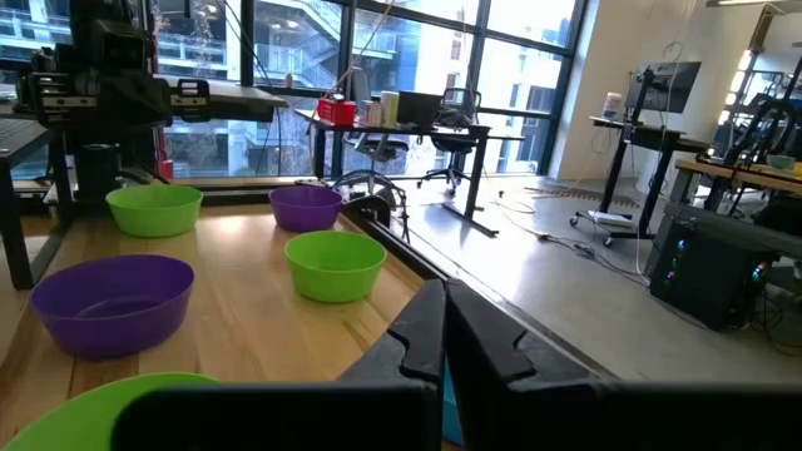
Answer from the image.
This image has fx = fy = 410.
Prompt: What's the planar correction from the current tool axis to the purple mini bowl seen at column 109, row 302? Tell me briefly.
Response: Go 30.0 centimeters to the left and 15.0 centimeters down.

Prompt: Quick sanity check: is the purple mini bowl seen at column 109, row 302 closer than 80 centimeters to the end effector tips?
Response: Yep

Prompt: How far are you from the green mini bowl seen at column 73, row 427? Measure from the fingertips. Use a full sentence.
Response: Measured from the fingertips, the green mini bowl seen at column 73, row 427 is 25.1 centimeters away.

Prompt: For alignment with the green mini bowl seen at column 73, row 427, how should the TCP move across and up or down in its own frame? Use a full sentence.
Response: It's 20.0 centimeters to the left and 13.1 centimeters down in the gripper's frame.

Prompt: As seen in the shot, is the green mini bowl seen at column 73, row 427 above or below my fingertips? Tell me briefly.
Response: The green mini bowl seen at column 73, row 427 appears below the fingertips in the shot.

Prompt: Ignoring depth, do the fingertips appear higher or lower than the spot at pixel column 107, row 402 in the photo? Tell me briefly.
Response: The fingertips are higher in the photo.

